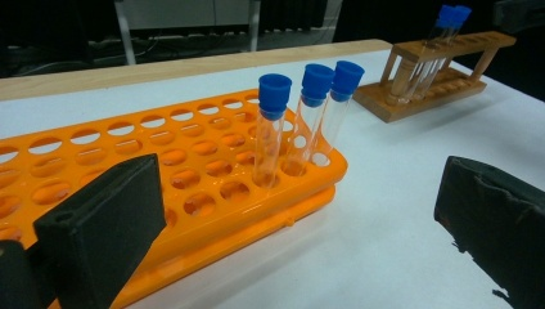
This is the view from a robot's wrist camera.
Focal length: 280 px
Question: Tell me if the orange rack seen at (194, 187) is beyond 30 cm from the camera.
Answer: no

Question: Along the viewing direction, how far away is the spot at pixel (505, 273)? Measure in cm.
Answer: 6.6 cm

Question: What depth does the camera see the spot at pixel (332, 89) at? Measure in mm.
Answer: 163 mm

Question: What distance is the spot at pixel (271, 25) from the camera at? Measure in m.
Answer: 2.346 m

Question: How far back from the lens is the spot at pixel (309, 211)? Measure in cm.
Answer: 20.6 cm

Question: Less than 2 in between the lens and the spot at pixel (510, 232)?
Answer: no

